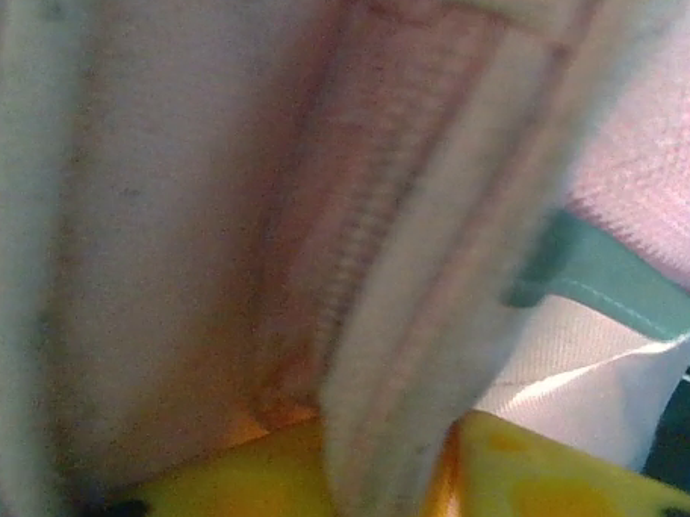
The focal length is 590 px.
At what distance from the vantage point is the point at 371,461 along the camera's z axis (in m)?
0.07

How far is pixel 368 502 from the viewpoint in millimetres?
68

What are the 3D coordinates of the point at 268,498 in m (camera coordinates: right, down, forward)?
(-0.008, 0.026, 0.067)

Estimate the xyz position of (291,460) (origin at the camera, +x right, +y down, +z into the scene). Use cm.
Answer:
(-0.6, 2.5, 7.4)

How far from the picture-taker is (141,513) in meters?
0.07

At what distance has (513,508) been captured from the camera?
64 mm

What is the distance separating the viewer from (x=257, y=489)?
69 mm

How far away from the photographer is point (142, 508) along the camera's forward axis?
6.6 cm

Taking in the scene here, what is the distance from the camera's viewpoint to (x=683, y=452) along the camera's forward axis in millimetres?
697

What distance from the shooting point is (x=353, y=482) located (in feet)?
0.23

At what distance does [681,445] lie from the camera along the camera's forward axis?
700mm

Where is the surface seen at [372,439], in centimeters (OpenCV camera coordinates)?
(0.3, 2.1, 6.9)
